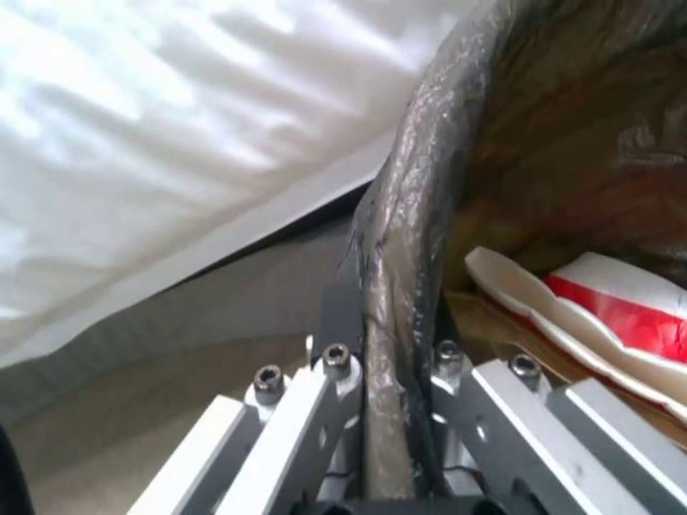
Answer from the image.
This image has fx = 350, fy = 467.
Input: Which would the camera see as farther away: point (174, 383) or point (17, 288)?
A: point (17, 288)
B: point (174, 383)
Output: B: point (174, 383)
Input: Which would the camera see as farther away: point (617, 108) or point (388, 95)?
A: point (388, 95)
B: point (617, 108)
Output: A: point (388, 95)
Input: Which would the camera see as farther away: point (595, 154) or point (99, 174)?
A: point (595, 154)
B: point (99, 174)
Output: B: point (99, 174)
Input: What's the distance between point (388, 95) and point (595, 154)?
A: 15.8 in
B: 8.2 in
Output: B: 8.2 in
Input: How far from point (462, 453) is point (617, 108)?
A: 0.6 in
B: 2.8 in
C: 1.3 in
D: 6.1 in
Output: D: 6.1 in
